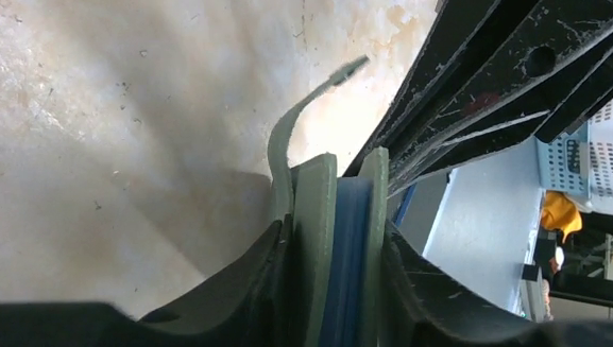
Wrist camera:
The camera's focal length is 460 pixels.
the spot at pixel (60,194) distance to camera:
0.14 m
the spot at pixel (244,24) distance to camera:
0.19 m
the spot at pixel (13,84) distance to camera:
0.13 m
the spot at pixel (493,50) distance to camera:
0.14 m
